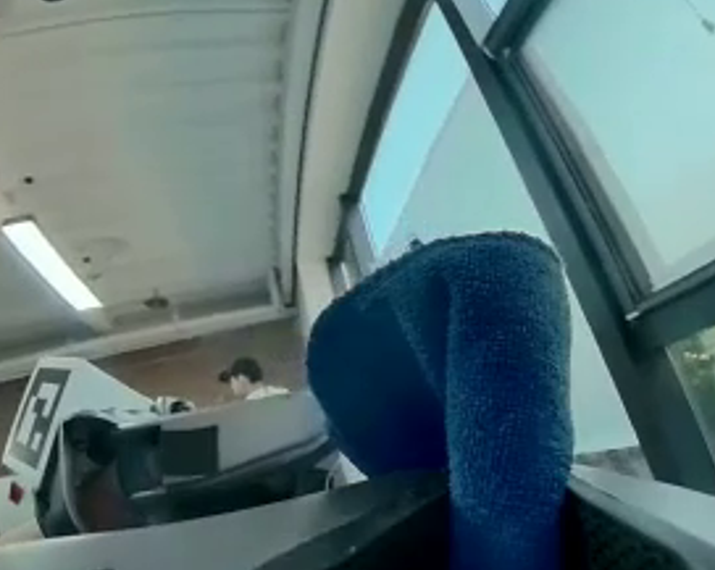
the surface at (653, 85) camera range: 22.7 inches.
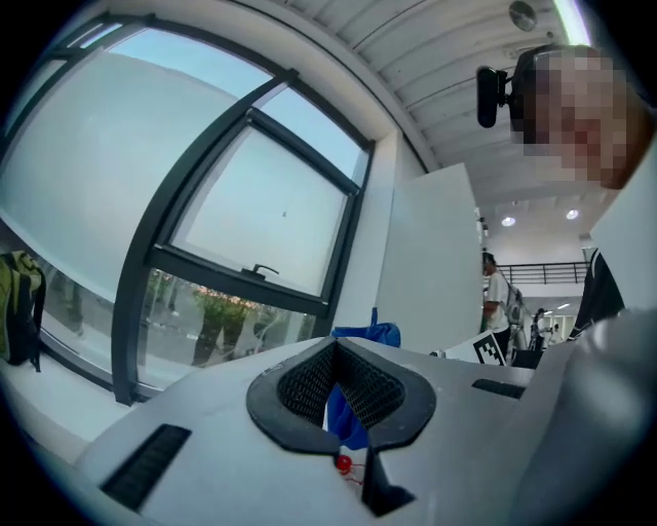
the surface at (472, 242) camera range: 17.6 inches.
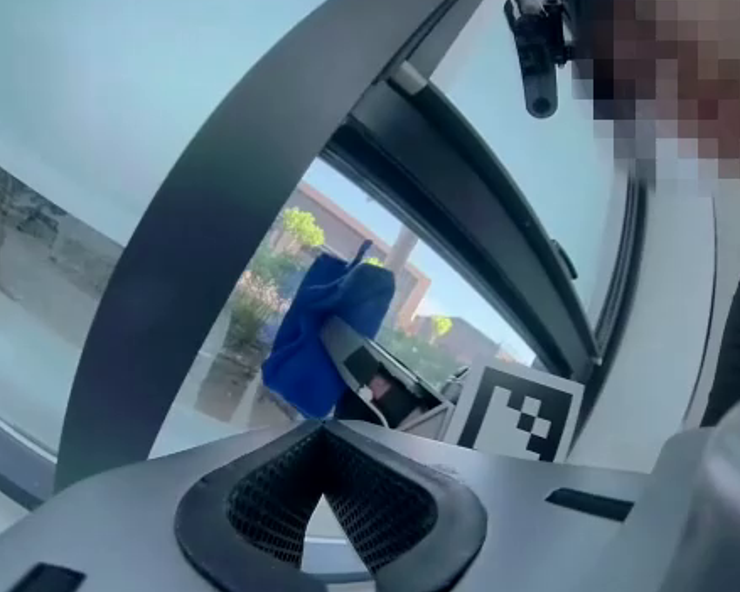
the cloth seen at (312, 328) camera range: 8.2 inches.
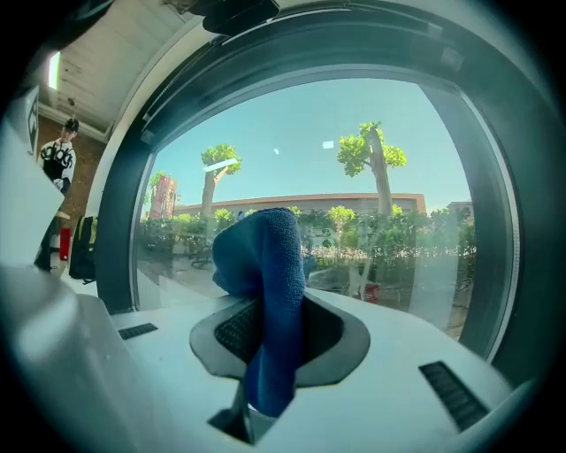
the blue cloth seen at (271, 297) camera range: 3.1 inches.
